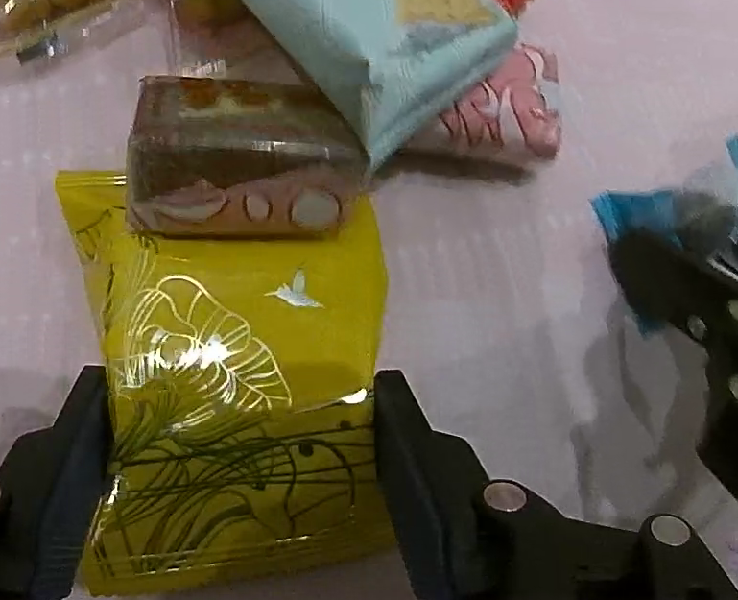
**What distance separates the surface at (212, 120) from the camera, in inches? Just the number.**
4.0

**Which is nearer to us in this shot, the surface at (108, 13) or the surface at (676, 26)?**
surface at (108, 13)

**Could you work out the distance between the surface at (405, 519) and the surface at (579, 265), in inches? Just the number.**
3.9

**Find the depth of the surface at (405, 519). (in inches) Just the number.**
3.6

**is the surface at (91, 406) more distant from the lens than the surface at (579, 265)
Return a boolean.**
False

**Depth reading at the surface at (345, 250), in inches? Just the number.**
4.8

